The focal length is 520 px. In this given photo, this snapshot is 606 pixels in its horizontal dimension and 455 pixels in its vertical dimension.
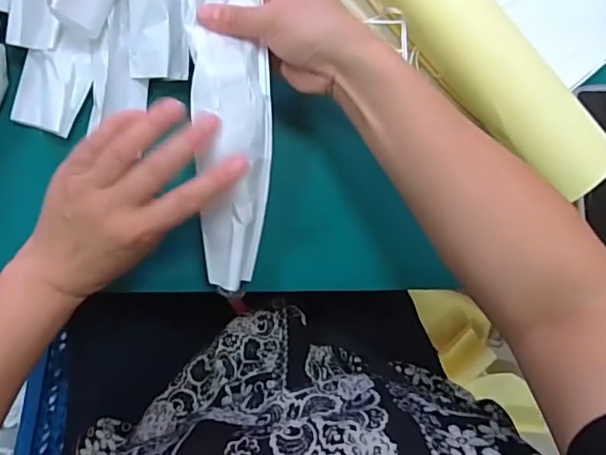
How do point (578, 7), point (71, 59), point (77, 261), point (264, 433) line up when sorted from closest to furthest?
point (264, 433)
point (77, 261)
point (71, 59)
point (578, 7)

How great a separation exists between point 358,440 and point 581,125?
29.6 centimetres

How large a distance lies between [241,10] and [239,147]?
0.090 metres

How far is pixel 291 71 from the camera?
36.4 centimetres

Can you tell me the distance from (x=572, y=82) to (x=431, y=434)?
0.349 metres

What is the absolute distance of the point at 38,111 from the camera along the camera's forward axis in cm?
37.8

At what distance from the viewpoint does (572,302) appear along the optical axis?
28.7 centimetres

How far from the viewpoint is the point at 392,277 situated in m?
0.427

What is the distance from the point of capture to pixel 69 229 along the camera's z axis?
12.21 inches

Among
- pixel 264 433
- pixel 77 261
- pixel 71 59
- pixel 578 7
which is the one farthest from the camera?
pixel 578 7

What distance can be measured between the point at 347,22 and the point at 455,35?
0.114 metres

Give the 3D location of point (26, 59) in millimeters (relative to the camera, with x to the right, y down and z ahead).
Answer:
(-209, -127, 379)

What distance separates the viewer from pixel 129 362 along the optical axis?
1.776ft

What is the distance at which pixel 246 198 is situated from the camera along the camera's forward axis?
35.6 centimetres

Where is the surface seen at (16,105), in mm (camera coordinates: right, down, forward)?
(-214, -92, 377)

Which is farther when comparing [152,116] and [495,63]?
[495,63]

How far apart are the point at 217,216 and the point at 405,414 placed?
171 millimetres

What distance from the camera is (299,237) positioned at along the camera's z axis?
0.416m

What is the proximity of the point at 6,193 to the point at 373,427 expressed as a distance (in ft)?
0.995

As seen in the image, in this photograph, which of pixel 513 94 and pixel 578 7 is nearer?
pixel 513 94

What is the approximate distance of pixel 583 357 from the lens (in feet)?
0.895

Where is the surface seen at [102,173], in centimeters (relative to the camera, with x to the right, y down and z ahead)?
(-11.5, -3.1, 29.3)

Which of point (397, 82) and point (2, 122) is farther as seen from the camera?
point (2, 122)
